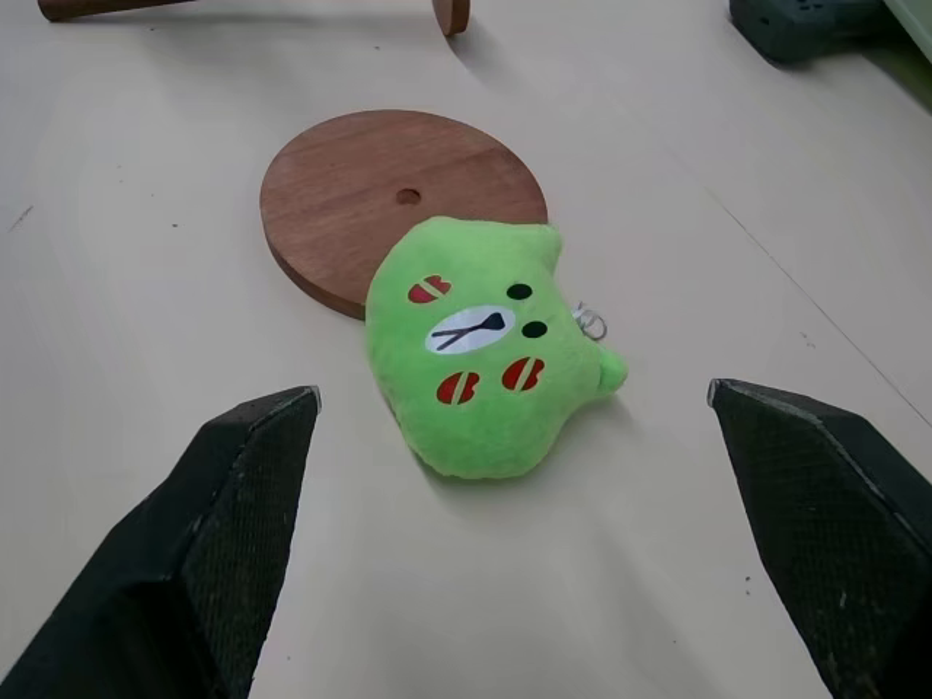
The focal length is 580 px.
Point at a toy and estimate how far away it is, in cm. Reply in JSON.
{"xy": [484, 363], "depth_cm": 19.8}
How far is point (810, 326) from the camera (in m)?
0.296
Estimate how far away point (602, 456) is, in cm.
23.7
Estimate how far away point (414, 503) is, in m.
0.215
